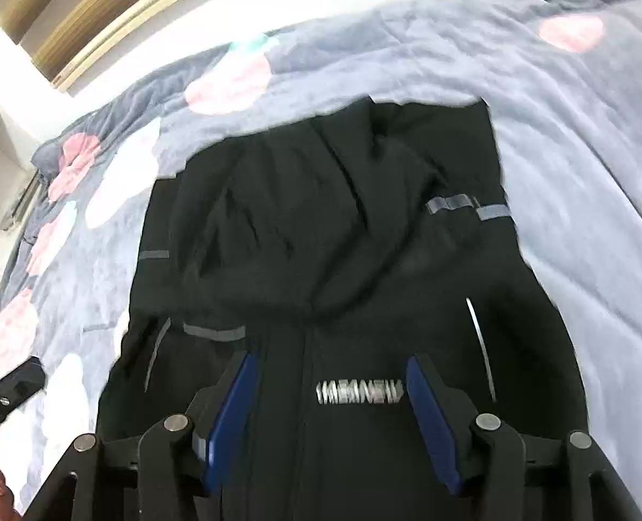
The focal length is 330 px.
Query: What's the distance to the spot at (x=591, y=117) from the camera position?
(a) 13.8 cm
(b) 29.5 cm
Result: (b) 29.5 cm
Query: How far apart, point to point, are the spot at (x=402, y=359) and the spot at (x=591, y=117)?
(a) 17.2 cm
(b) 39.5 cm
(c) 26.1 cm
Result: (b) 39.5 cm
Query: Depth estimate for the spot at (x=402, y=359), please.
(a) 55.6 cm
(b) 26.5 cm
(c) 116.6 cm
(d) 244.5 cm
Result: (b) 26.5 cm
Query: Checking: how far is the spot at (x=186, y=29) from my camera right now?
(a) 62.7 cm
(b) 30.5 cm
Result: (a) 62.7 cm
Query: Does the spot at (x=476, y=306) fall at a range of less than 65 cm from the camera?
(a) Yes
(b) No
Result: (a) Yes
